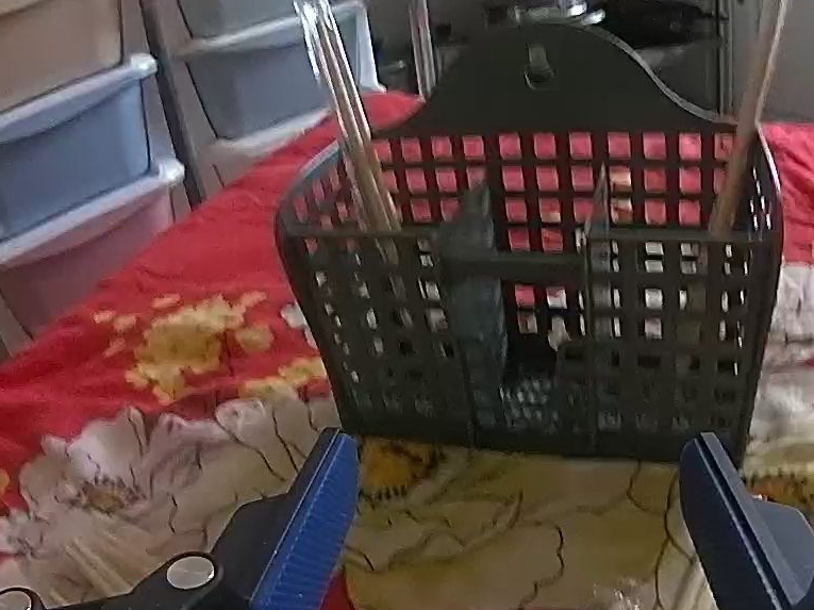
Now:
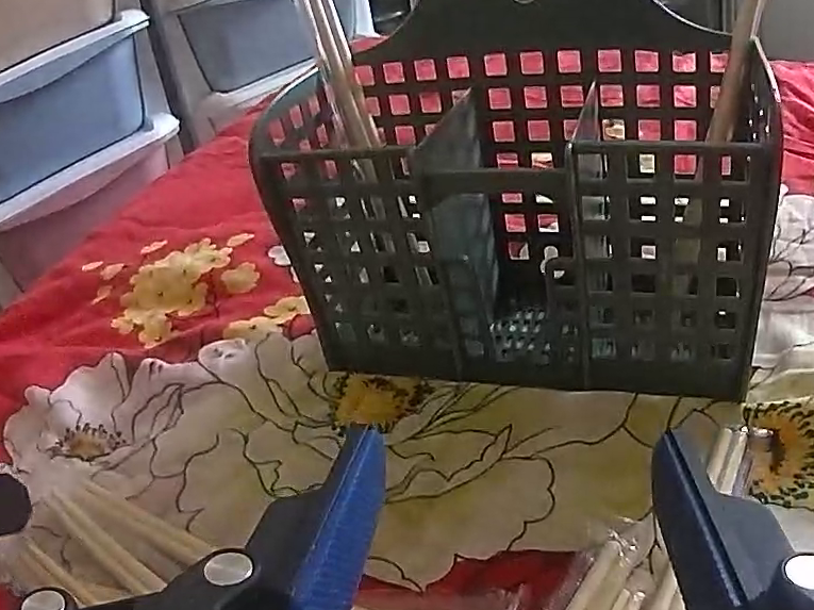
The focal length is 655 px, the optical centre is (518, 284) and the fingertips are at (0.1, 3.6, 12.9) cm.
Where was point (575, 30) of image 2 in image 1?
[586, 114]
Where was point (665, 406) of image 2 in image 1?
[667, 475]
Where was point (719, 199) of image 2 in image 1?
[722, 286]
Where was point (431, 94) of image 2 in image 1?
[447, 172]
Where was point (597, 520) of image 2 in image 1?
[603, 582]
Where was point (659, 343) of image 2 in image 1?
[662, 415]
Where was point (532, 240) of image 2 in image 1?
[541, 312]
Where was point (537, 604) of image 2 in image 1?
out of view
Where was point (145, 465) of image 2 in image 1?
[165, 520]
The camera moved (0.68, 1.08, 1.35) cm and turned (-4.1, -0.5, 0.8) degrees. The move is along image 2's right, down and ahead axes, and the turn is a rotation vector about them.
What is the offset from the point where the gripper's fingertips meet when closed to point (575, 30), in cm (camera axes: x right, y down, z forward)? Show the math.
Same point in image 1: (586, 114)
Lens distortion: too large to triangulate
Estimated depth ≈ 23.4 cm
Right of the camera ≈ 2.1 cm
Down from the camera ≈ -9.6 cm
Offset = (right, down, depth) - fingertips = (2.1, -9.6, 23.4) - (0.1, 3.6, 12.9) = (2.0, -13.2, 10.5) cm
Would the fingertips close on that exact spot? no
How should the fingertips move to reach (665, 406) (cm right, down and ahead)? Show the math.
Same point in image 1: (667, 475)
Lens distortion: too large to triangulate
Estimated depth ≈ 22.3 cm
Right of the camera ≈ 5.2 cm
Down from the camera ≈ 4.3 cm
Offset = (right, down, depth) - fingertips = (5.2, 4.3, 22.3) - (0.1, 3.6, 12.9) = (5.1, 0.7, 9.4) cm
Would the fingertips close on that exact spot? no
